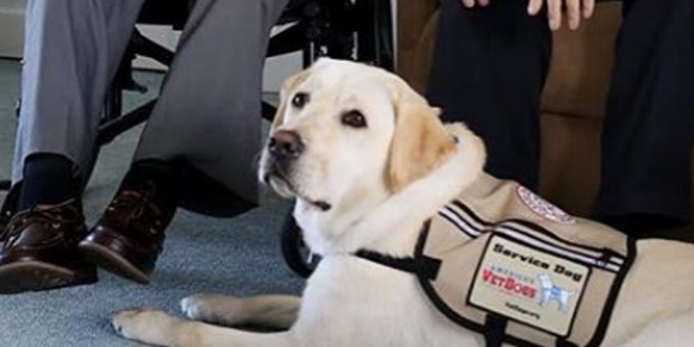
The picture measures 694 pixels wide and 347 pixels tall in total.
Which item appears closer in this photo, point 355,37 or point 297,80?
point 297,80

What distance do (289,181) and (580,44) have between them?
562mm

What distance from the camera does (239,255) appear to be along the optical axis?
6.02 feet

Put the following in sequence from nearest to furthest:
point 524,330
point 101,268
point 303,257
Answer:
point 524,330
point 101,268
point 303,257

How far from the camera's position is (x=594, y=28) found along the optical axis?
1.60 metres

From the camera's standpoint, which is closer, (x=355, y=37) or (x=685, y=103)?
(x=685, y=103)

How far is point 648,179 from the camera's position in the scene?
4.72 ft

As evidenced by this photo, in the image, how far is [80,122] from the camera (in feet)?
5.04

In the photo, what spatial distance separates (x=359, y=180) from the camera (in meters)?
1.25

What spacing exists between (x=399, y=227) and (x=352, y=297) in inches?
3.5

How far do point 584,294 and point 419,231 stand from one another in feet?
0.59

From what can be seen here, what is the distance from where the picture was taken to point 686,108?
145cm

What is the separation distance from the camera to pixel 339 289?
4.11 ft

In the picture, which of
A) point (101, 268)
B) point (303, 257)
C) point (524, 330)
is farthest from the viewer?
point (303, 257)

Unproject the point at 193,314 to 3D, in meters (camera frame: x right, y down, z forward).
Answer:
(-0.19, 0.17, 1.48)

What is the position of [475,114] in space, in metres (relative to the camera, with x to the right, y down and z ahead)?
(0.17, -0.08, 1.58)

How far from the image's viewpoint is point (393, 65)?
1963 millimetres

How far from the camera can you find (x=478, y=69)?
5.15 feet

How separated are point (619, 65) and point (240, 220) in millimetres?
799

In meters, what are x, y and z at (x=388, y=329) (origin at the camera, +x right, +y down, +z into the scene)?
(0.04, 0.16, 1.24)

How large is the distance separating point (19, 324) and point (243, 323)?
267 mm
